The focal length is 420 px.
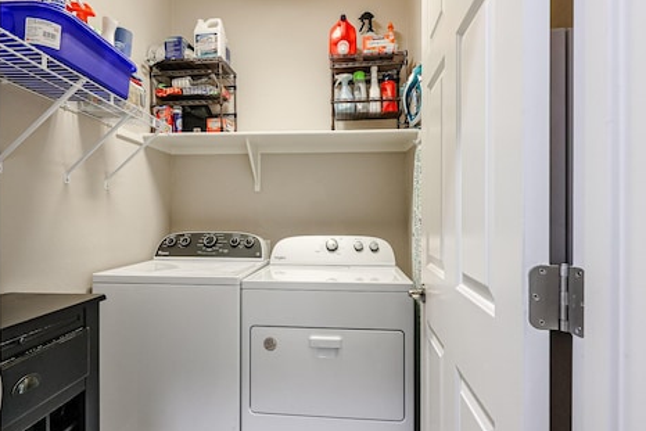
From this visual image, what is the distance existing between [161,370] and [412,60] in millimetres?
2128

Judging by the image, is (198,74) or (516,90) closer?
(516,90)

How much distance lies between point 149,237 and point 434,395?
71.7 inches

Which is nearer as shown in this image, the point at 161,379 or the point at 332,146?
the point at 161,379

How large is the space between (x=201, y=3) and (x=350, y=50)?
1.08m

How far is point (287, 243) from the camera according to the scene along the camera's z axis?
94.1 inches

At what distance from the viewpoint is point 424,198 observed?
1412 mm

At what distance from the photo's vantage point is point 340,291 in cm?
177

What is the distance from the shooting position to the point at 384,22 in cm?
265

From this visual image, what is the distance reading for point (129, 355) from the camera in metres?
1.80

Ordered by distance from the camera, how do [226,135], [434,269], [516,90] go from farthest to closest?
[226,135] → [434,269] → [516,90]

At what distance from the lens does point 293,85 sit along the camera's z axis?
8.83ft

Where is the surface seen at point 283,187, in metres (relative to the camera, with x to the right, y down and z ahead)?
(-0.25, -0.17, 2.68)

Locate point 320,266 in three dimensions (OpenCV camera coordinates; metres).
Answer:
(-0.01, 0.28, 2.31)

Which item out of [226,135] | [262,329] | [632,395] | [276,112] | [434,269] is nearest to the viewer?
[632,395]

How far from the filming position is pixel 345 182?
2655mm

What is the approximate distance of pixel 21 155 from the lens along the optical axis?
146 centimetres

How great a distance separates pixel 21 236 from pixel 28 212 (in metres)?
0.09

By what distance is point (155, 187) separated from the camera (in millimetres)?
2500

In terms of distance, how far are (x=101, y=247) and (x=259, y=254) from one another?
79 centimetres

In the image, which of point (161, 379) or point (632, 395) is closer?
point (632, 395)

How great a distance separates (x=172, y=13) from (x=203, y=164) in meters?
1.00

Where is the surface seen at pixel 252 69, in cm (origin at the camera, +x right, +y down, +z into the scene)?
(-45, -93, 271)
